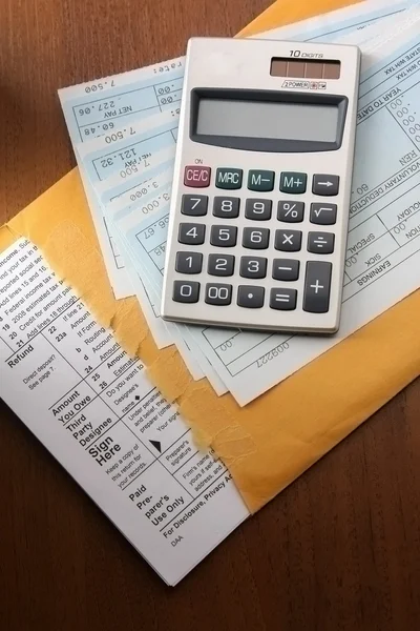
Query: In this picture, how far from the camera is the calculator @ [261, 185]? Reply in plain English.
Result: Close to 48.9 cm.
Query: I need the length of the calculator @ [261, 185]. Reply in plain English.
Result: around 11.4 cm
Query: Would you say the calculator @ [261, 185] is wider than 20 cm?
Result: No.
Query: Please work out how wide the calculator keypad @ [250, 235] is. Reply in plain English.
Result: Around 6.0 cm, I'd say.
